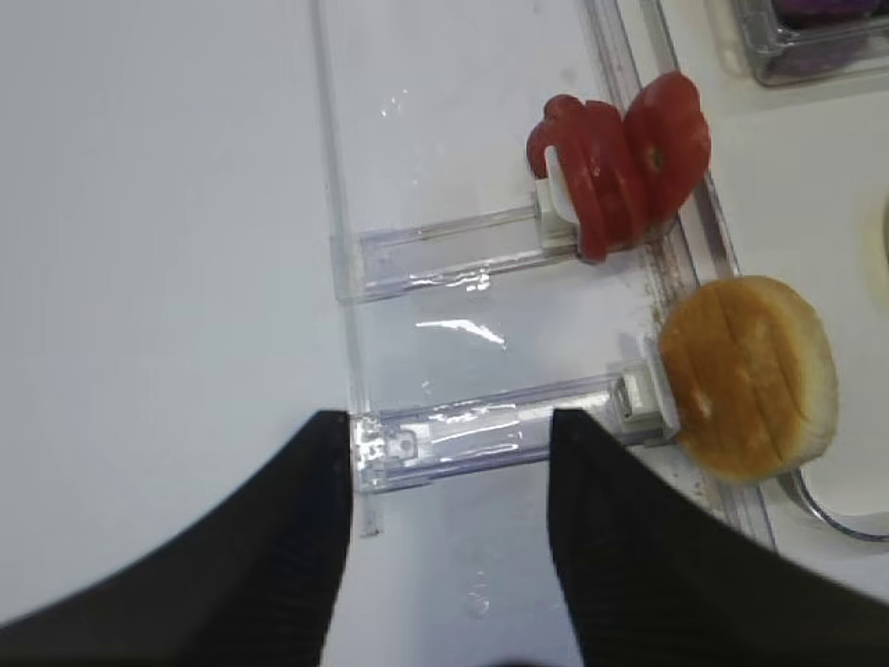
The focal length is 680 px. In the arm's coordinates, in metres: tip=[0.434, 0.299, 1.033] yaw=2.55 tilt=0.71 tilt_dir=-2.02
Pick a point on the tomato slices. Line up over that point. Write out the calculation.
Tomato slices: at (621, 164)
Going straight down, the gripper lands at: (500, 508)
Error right in the picture ≈ 0.063 m
Error up in the picture ≈ 0.150 m
Picture right, in the arm's axes = (cos(yaw), sin(yaw)) = (cos(2.55), sin(2.55)) = (-0.830, 0.558)
Picture up, in the arm's axes = (-sin(yaw), cos(yaw)) = (-0.558, -0.830)
Move = error right * picture right + error up * picture up = 0.063 * (-0.830, 0.558) + 0.150 * (-0.558, -0.830) = (-0.136, -0.089) m
Target = tip + move = (0.434, 0.299) + (-0.136, -0.089) = (0.298, 0.210) m
Length of the move = sqrt((-0.136)^2 + (-0.089)^2) = 0.163 m
Already lined up (within 0.02 m)? 0.163 >= 0.02, so no
